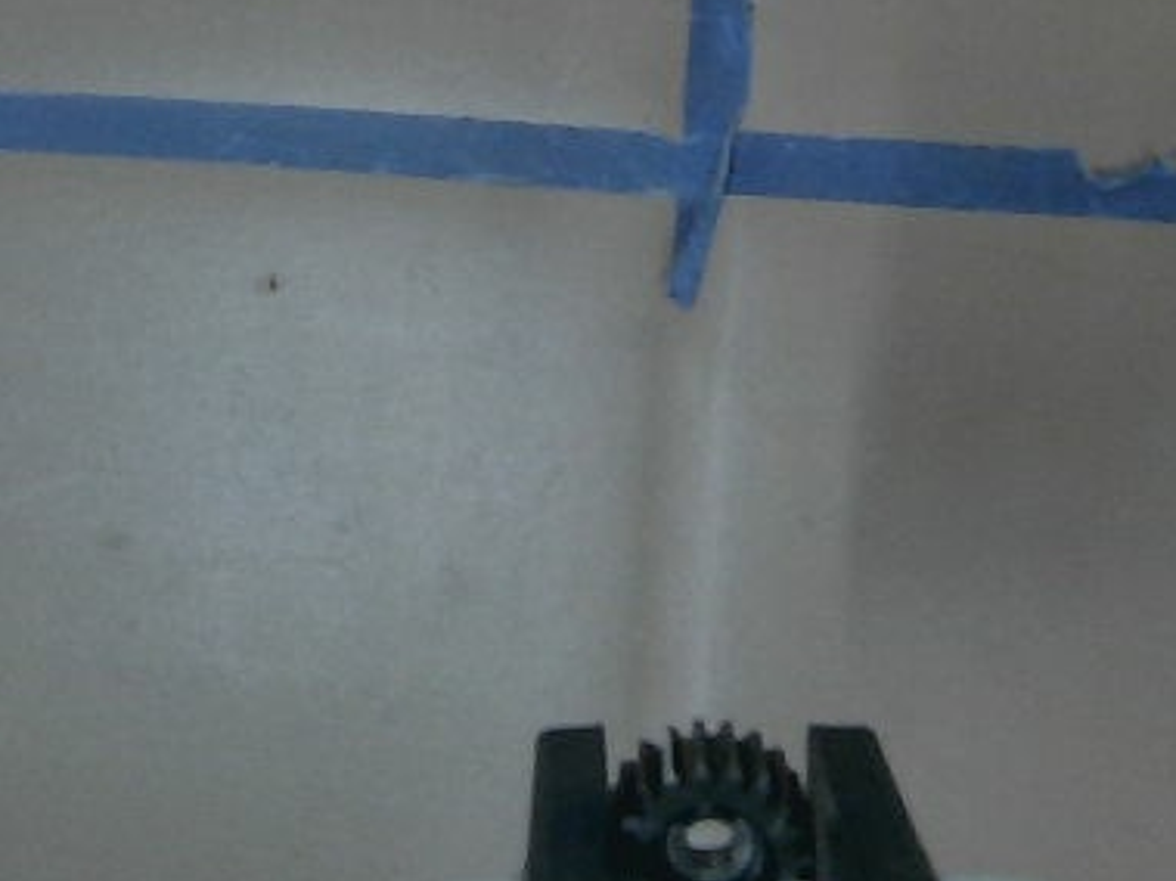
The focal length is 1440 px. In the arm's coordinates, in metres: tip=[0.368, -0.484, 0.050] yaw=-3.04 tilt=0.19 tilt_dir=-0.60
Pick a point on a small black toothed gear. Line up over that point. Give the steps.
Small black toothed gear: at (712, 823)
Going straight down, the gripper lands at: (705, 817)
Offset right in the image: about 0.000 m
Offset up in the image: about -0.002 m
Image right, in the arm's axes = (cos(yaw), sin(yaw)) = (cos(-3.04), sin(-3.04)) = (-0.995, -0.101)
Image up, in the arm's axes = (-sin(yaw), cos(yaw)) = (0.101, -0.995)
Move = offset right * image right + offset up * image up = 0.000 * (-0.995, -0.101) + (-0.002) * (0.101, -0.995) = (0.000, 0.002) m
Target = tip + move = (0.368, -0.484) + (0.000, 0.002) = (0.368, -0.482) m
Length of the move = sqrt(0.000^2 + 0.002^2) = 0.002 m
Lined up already (within 0.02 m)? 0.002 < 0.02, so yes
